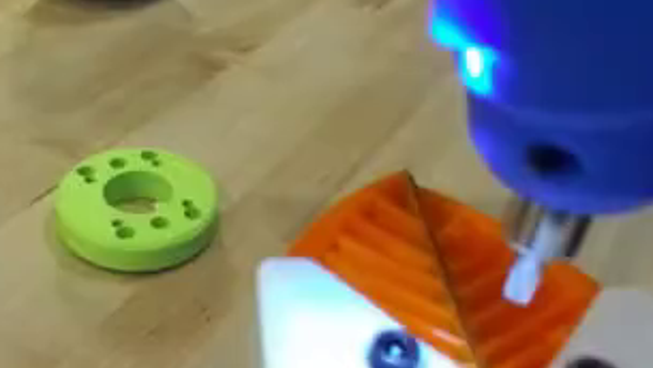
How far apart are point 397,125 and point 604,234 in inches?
5.80

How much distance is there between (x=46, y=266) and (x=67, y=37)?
0.259 m

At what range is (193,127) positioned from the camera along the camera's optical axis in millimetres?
509

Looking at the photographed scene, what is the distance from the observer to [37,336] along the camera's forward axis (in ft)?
1.157

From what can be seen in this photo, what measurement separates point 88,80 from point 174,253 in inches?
7.99

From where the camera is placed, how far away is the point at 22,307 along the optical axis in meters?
0.365

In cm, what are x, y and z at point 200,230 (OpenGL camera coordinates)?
(-6.6, -2.4, -40.1)

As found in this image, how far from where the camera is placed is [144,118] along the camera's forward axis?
0.510m

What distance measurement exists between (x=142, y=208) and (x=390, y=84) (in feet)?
0.770

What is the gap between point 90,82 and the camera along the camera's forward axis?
53.6 cm

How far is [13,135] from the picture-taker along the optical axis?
475 mm

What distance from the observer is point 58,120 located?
1.623 ft

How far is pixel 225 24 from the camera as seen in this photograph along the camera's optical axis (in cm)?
63.6

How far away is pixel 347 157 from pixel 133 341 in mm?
201

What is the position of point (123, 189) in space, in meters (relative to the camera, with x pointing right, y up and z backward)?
(-0.114, -0.003, -0.428)

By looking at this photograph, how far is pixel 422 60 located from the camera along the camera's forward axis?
2.052 feet

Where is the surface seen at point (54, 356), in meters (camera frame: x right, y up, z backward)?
(-0.124, -0.079, -0.345)

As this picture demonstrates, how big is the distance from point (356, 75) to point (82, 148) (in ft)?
0.721
